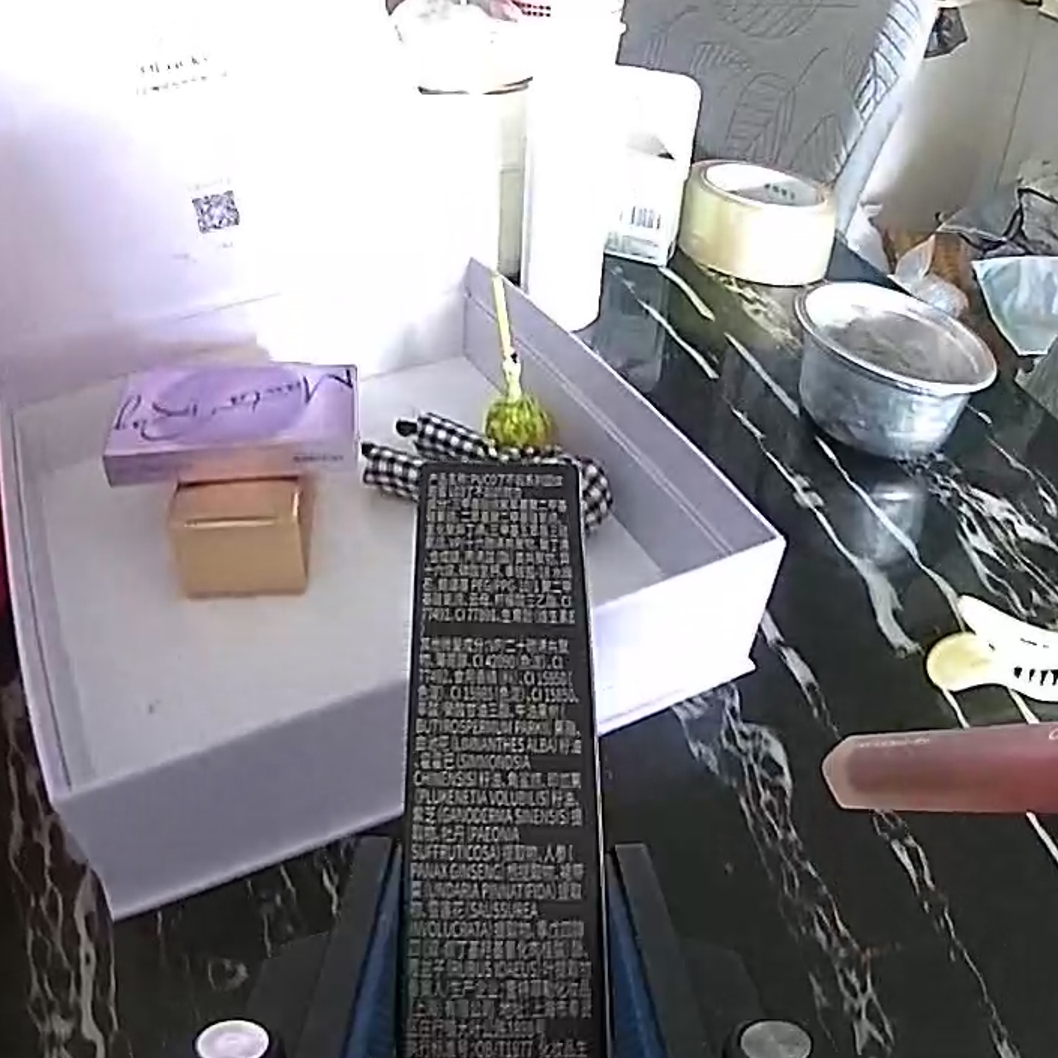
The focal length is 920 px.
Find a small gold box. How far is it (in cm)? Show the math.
Position in the image: (243, 539)
Opposite edges: (238, 478), (242, 597)
Size in the image = √((242 − 238)² + (597 − 478)²) = 119 px
Actual size ≈ 4.2 cm
Distance = focal length × actual size ÷ size in the image = 920 × 4.2 ÷ 119 = 32.5 cm
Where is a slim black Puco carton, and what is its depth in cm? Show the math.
Position in the image: (506, 817)
Opposite edges: (399, 870), (605, 868)
Size in the image = √((605 − 399)² + (870 − 868)²) = 206 px
Actual size ≈ 2.5 cm
Distance = focal length × actual size ÷ size in the image = 920 × 2.5 ÷ 206 = 11.2 cm
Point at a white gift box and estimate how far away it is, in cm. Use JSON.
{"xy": [348, 757], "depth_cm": 23.8}
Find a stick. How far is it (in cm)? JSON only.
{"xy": [521, 419], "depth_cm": 35.9}
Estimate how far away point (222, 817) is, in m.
0.232
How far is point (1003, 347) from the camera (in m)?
1.550
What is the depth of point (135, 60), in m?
0.349
